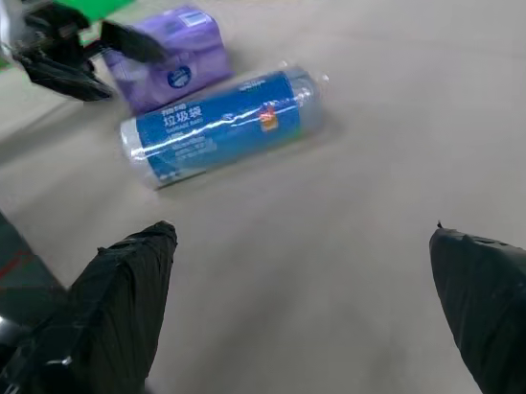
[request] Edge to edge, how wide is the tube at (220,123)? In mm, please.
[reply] 56
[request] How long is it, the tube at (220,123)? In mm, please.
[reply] 153
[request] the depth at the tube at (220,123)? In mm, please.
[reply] 274
